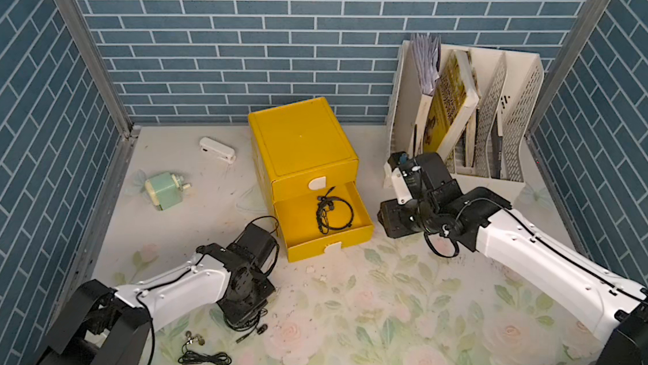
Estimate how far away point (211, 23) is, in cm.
102.4
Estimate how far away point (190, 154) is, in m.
1.174
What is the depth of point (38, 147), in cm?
87.8
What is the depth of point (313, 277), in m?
0.941
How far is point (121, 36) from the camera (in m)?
1.045
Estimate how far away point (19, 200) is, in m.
0.815
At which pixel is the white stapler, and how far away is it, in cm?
(226, 153), 113.3 cm
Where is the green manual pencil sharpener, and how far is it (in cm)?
(165, 191), 100.2 cm
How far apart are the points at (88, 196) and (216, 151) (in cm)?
33.6
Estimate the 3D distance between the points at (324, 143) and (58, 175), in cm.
60.4
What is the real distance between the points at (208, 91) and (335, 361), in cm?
76.1
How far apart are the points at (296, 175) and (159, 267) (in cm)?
39.7
